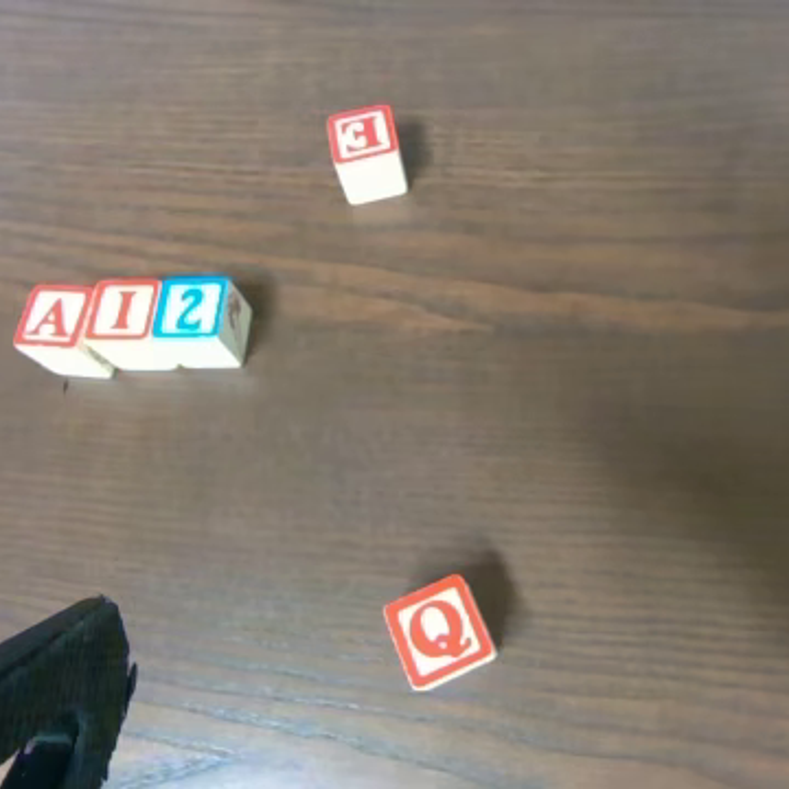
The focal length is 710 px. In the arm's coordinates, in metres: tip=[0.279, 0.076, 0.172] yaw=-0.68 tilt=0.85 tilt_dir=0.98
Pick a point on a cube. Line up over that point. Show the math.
Cube: at (364, 143)
Going straight down, the gripper lands at: (512, 688)
Gap right in the picture ≈ -0.060 m
Gap up in the picture ≈ 0.229 m
Picture right, in the arm's axes = (cos(yaw), sin(yaw)) = (cos(-0.68), sin(-0.68)) = (0.778, -0.629)
Picture up, in the arm's axes = (-sin(yaw), cos(yaw)) = (0.629, 0.778)
Move = gap right * picture right + gap up * picture up = -0.060 * (0.778, -0.629) + 0.229 * (0.629, 0.778) = (0.097, 0.216) m
New position = tip + move = (0.279, 0.076) + (0.097, 0.216) = (0.376, 0.292) m
Distance to move = sqrt(0.097^2 + 0.216^2) = 0.237 m
Already lined up (within 0.02 m)? 0.237 >= 0.02, so no
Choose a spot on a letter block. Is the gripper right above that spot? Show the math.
Letter block: at (441, 638)
Going straight down, the gripper lands at: (512, 688)
Gap right in the picture ≈ -0.023 m
Gap up in the picture ≈ 0.015 m
Picture right, in the arm's axes = (cos(yaw), sin(yaw)) = (cos(-0.68), sin(-0.68)) = (0.778, -0.629)
Picture up, in the arm's axes = (-sin(yaw), cos(yaw)) = (0.629, 0.778)
Move = gap right * picture right + gap up * picture up = -0.023 * (0.778, -0.629) + 0.015 * (0.629, 0.778) = (-0.008, 0.026) m
New position = tip + move = (0.279, 0.076) + (-0.008, 0.026) = (0.271, 0.102) m
Distance to move = sqrt((-0.008)^2 + 0.026^2) = 0.027 m
Lined up (within 0.02 m)? 0.027 >= 0.02, so no
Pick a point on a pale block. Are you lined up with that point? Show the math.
Pale block: at (121, 338)
Going straight down, the gripper lands at: (512, 688)
Gap right in the picture ≈ -0.159 m
Gap up in the picture ≈ 0.134 m
Picture right, in the arm's axes = (cos(yaw), sin(yaw)) = (cos(-0.68), sin(-0.68)) = (0.778, -0.629)
Picture up, in the arm's axes = (-sin(yaw), cos(yaw)) = (0.629, 0.778)
Move = gap right * picture right + gap up * picture up = -0.159 * (0.778, -0.629) + 0.134 * (0.629, 0.778) = (-0.039, 0.204) m
New position = tip + move = (0.279, 0.076) + (-0.039, 0.204) = (0.240, 0.280) m
Distance to move = sqrt((-0.039)^2 + 0.204^2) = 0.208 m
Lined up (within 0.02 m)? 0.208 >= 0.02, so no
